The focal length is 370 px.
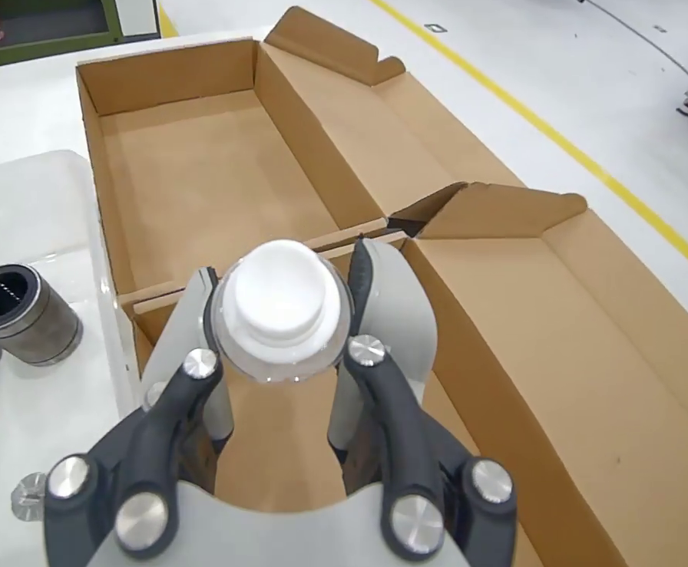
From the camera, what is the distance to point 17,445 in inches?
8.94

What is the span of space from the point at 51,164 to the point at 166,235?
112 mm

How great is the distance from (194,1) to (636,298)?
2.546 m

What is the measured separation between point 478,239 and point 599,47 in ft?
10.922

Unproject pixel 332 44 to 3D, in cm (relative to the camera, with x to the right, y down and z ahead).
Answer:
(-1.6, -32.3, 48.2)

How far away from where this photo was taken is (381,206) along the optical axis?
0.308 meters

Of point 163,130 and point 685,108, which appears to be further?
point 685,108

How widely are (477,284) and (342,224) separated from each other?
5.43 inches

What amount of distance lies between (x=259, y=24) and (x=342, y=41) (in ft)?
6.017

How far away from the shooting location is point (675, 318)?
0.372 meters

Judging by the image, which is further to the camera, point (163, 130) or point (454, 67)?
point (454, 67)

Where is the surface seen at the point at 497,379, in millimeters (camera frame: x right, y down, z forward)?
(102, 65, 258)

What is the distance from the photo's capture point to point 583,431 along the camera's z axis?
0.833 ft

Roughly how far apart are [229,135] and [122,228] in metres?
0.172

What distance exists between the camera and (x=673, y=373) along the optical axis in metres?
0.359

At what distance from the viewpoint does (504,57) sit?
219.7cm

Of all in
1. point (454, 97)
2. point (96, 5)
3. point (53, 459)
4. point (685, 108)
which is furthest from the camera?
point (685, 108)

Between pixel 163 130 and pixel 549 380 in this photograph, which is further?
pixel 163 130

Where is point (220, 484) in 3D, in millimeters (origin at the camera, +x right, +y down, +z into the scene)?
(-84, 137, 240)

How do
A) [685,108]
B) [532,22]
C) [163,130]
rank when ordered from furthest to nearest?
[532,22]
[685,108]
[163,130]

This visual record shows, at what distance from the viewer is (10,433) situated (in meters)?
0.229

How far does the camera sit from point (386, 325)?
0.107m

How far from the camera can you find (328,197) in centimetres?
37.6
